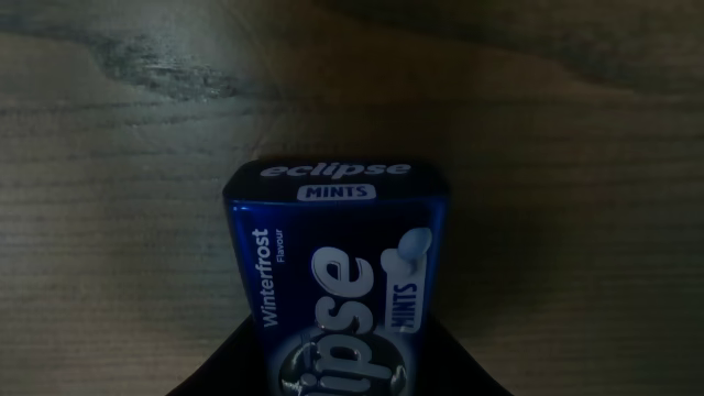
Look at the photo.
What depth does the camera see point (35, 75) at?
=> around 2.9 inches
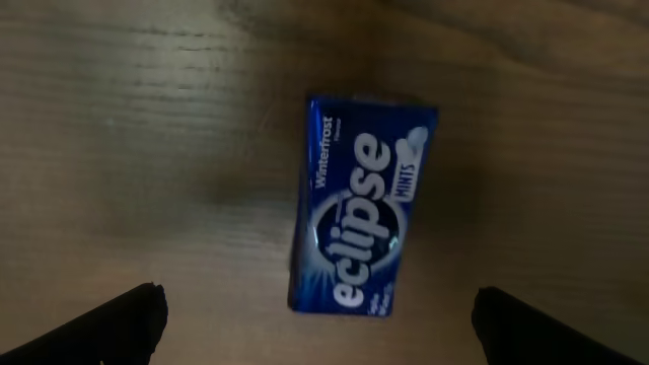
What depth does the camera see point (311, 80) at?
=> around 4.4 inches
